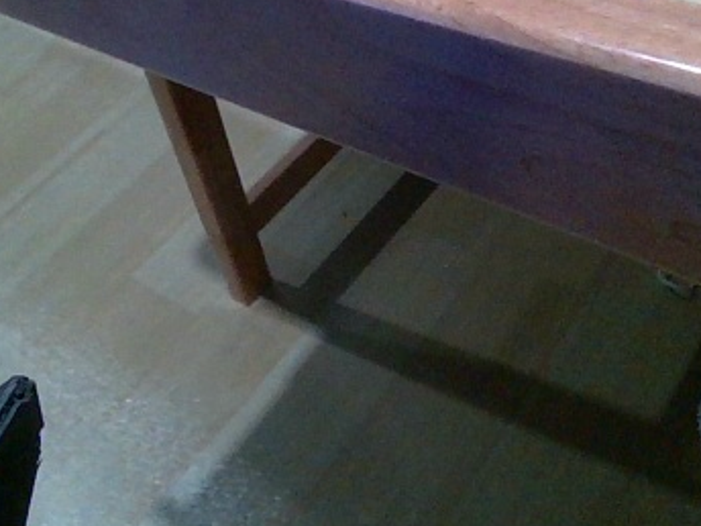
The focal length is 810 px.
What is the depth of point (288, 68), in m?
0.187
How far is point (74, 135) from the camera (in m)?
1.317
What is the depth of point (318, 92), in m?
0.186
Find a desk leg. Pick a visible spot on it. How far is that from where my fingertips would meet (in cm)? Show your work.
Where the fingertips would meet: at (361, 410), depth ≈ 10.0 cm
Desk leg: at (196, 127), depth ≈ 81.7 cm
Forward = object depth - fingertip depth = 81.7 - 10.0 = 71.7 cm
Right of the fingertips ≈ -11.0 cm
Down from the fingertips ≈ -12.3 cm
Straight-line distance = sqrt(forward^2 + right^2 + down^2) = sqrt(71.7^2 + (-11.0)^2 + (-12.3)^2) = 73.6 cm
